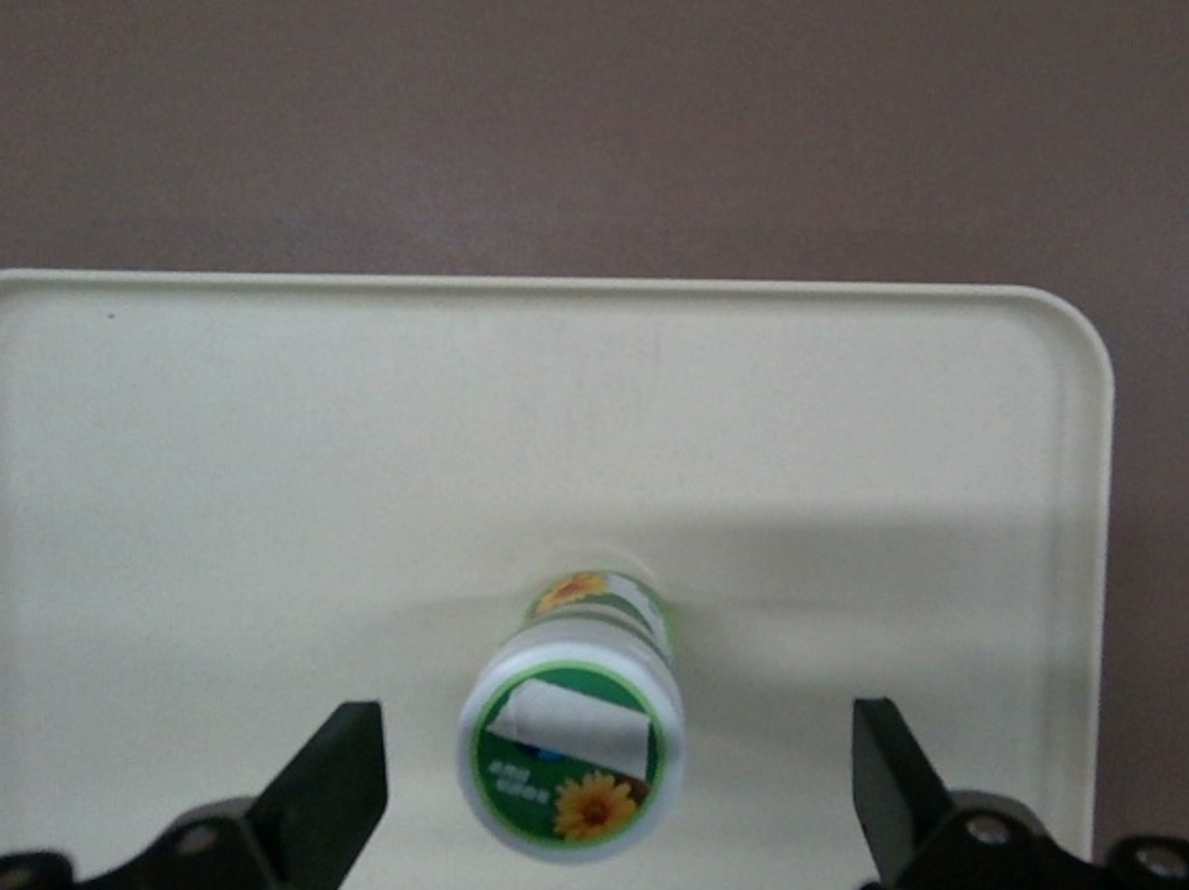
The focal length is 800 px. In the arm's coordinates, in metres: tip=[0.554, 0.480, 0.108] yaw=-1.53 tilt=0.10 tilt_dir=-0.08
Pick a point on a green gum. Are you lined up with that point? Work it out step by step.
Green gum: pixel (574, 731)
Where the gripper would land: (630, 652)
Offset right in the picture ~ -0.013 m
Offset up in the picture ~ -0.016 m
Picture right, in the arm's axes = (cos(yaw), sin(yaw)) = (cos(-1.53), sin(-1.53)) = (0.041, -0.999)
Picture up, in the arm's axes = (-sin(yaw), cos(yaw)) = (0.999, 0.041)
Move = offset right * picture right + offset up * picture up = -0.013 * (0.041, -0.999) + (-0.016) * (0.999, 0.041) = (-0.017, 0.012) m
New position = tip + move = (0.554, 0.480) + (-0.017, 0.012) = (0.537, 0.492) m
Distance to move = sqrt((-0.017)**2 + 0.012**2) = 0.021 m
Lined up (within 0.02 m)? 0.021 >= 0.02, so no
